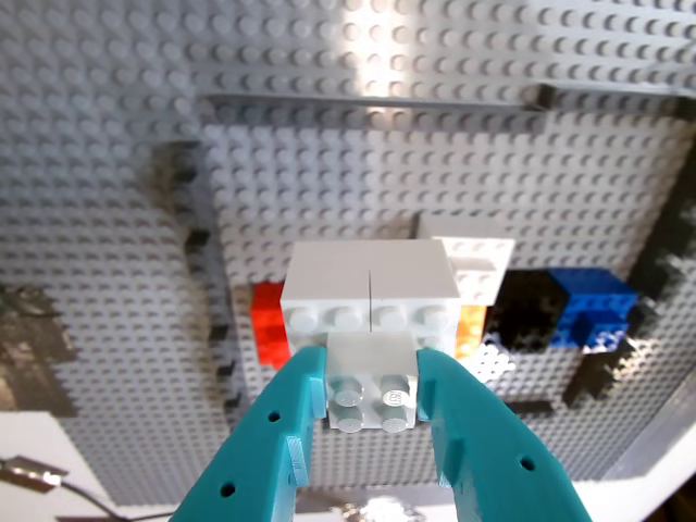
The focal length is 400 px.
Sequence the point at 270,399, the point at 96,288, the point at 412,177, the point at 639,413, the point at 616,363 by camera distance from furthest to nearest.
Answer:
the point at 639,413
the point at 616,363
the point at 96,288
the point at 412,177
the point at 270,399

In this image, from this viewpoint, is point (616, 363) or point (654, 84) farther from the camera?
point (616, 363)

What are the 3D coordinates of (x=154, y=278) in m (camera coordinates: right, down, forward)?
(-0.076, -0.003, 0.171)

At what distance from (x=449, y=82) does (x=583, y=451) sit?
0.28 metres

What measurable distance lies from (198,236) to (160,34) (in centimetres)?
6.2

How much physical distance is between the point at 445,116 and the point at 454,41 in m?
0.02

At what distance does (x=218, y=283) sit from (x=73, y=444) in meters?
0.17

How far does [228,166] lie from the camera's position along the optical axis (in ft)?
0.47

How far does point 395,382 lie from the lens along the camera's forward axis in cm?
15.0

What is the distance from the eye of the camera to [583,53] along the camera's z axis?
5.24 inches

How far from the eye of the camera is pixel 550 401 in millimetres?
247

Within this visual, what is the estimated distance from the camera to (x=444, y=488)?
0.32m

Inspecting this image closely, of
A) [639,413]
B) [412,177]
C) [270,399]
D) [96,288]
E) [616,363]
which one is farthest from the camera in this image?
[639,413]

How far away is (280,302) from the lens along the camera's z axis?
16.1cm

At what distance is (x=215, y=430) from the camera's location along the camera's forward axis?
0.806 feet

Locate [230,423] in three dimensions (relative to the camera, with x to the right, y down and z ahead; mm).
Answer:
(-53, 69, 204)

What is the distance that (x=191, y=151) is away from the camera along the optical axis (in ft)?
0.43

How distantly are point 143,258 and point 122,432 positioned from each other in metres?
0.13

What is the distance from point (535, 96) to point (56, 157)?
0.538ft

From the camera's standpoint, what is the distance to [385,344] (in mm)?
160

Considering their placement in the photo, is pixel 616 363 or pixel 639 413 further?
pixel 639 413

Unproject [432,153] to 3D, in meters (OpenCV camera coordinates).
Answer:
(0.034, -0.047, 0.146)
